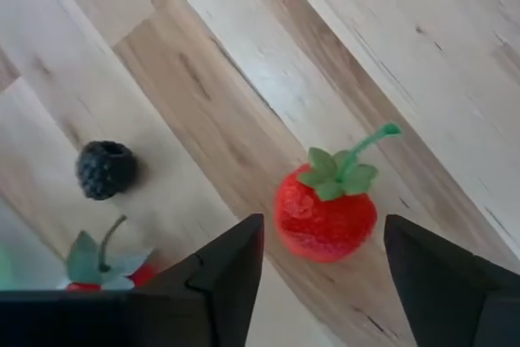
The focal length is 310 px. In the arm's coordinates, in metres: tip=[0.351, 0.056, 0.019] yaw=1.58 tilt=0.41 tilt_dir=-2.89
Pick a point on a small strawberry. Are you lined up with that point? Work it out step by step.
Small strawberry: at (325, 208)
Spot straight below the gripper: (331, 231)
Gap right in the image ≈ -0.003 m
Gap up in the image ≈ 0.008 m
Image right, in the arm's axes = (cos(yaw), sin(yaw)) = (cos(1.58), sin(1.58)) = (-0.009, 1.000)
Image up, in the arm's axes = (-sin(yaw), cos(yaw)) = (-1.000, -0.009)
Move = gap right · image right + gap up · image up = -0.003 · (-0.009, 1.000) + 0.008 · (-1.000, -0.009) = (-0.008, -0.003) m
Goal = tip + move = (0.351, 0.056) + (-0.008, -0.003) = (0.343, 0.053) m
Length of the move = √((-0.008)² + (-0.003)²) = 0.009 m
Lined up (within 0.02 m)? 0.009 < 0.02, so yes
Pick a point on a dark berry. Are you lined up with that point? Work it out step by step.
Dark berry: at (106, 163)
Spot straight below the gripper: (331, 231)
Gap right in the image ≈ -0.094 m
Gap up in the image ≈ 0.026 m
Image right, in the arm's axes = (cos(yaw), sin(yaw)) = (cos(1.58), sin(1.58)) = (-0.009, 1.000)
Image up, in the arm's axes = (-sin(yaw), cos(yaw)) = (-1.000, -0.009)
Move = gap right · image right + gap up · image up = -0.094 · (-0.009, 1.000) + 0.026 · (-1.000, -0.009) = (-0.025, -0.094) m
Goal = tip + move = (0.351, 0.056) + (-0.025, -0.094) = (0.326, -0.038) m
Length of the move = √((-0.025)² + (-0.094)²) = 0.097 m
Lined up (within 0.02 m)? 0.097 ≥ 0.02, so no
